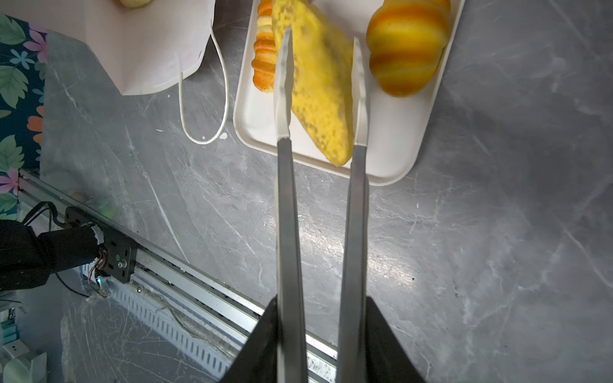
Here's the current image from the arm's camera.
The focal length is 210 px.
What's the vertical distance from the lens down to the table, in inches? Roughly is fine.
The lens's height over the table is 9 in.
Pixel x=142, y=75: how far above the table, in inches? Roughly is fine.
Relative to the table, the height of pixel x=142, y=75 is 2 in.
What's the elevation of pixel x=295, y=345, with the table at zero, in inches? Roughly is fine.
Pixel x=295, y=345 is 7 in above the table.
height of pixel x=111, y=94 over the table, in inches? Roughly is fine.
Pixel x=111, y=94 is 0 in above the table.
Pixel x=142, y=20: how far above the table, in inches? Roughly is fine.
Measured up from the table, pixel x=142, y=20 is at 1 in.
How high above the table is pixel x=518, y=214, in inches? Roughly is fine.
Relative to the table, the height of pixel x=518, y=214 is 0 in.
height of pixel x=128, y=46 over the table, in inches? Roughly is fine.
Relative to the table, the height of pixel x=128, y=46 is 2 in.
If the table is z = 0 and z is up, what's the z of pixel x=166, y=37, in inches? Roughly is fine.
Relative to the table, the height of pixel x=166, y=37 is 1 in.
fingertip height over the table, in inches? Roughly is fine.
The fingertips are 6 in off the table.
